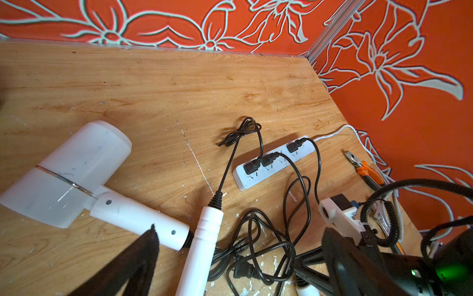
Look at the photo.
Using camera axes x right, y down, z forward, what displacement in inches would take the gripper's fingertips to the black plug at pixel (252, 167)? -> [0.9, -0.3, 8.4]
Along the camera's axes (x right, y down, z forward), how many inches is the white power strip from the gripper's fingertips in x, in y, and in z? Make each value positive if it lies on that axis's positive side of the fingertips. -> [0.5, 0.6, 8.6]
